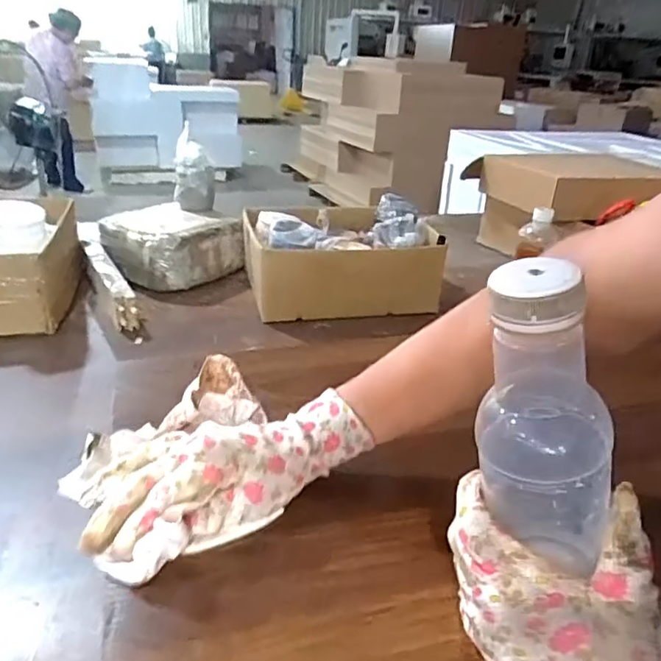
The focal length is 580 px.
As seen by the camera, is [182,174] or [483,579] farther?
[182,174]

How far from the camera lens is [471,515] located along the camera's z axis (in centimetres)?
30.4

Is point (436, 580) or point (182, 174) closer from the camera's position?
point (436, 580)

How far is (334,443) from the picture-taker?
0.392m

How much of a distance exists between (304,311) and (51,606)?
1.842ft

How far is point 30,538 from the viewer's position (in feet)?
1.689

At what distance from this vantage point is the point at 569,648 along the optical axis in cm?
26.5

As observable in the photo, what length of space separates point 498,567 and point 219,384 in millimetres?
272

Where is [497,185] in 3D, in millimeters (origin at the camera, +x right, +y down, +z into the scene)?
(365, -317, 1271)

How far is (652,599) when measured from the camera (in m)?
0.273

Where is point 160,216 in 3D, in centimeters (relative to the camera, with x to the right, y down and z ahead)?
(-30.5, -20.6, 104.8)

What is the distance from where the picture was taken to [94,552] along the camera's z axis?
353 mm

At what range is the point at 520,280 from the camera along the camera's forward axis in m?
0.249

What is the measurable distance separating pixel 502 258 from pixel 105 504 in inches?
43.44

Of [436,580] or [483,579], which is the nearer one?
[483,579]

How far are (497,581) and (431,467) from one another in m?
0.166

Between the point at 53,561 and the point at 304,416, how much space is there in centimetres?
26.7

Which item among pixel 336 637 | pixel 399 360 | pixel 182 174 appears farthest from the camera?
pixel 182 174

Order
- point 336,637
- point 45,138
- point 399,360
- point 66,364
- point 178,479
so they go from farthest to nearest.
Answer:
point 45,138 → point 66,364 → point 399,360 → point 178,479 → point 336,637

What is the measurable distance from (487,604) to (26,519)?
435 mm

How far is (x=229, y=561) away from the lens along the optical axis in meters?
0.360

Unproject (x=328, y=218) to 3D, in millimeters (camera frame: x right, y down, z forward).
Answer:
(-3, -208, 1090)

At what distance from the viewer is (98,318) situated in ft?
2.964
